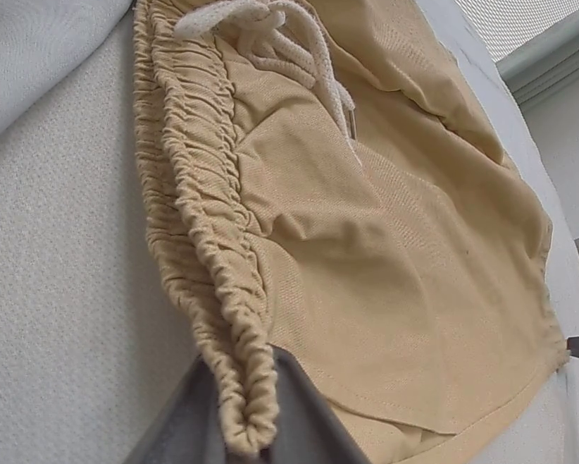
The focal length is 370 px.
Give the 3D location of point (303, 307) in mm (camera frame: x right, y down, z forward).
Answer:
(5, 25, 123)

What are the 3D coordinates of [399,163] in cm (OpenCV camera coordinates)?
(6.8, -4.0, 21.8)

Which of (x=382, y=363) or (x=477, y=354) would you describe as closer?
(x=382, y=363)

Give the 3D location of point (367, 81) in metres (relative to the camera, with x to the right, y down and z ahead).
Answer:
(0.045, -0.082, 0.192)

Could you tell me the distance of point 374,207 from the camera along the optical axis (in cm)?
14.8

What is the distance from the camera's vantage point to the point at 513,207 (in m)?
0.298

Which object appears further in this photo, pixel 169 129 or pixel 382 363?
pixel 382 363

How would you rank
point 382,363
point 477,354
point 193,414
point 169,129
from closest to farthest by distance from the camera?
point 193,414 → point 169,129 → point 382,363 → point 477,354

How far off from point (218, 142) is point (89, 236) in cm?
4.7

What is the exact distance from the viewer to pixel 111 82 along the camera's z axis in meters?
0.107

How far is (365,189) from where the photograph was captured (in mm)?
147

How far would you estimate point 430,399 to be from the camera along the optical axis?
168 millimetres

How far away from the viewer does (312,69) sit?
5.53 inches

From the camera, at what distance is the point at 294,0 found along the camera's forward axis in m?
0.144

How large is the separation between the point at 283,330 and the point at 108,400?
54 mm

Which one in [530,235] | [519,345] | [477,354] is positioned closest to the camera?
[477,354]

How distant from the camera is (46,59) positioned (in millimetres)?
83

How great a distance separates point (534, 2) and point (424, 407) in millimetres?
1844

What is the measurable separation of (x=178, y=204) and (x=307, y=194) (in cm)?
5.3

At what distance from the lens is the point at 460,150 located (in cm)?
24.7

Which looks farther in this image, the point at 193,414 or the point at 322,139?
the point at 322,139

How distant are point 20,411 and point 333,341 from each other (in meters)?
0.098

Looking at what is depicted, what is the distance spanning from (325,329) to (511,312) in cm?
24.0
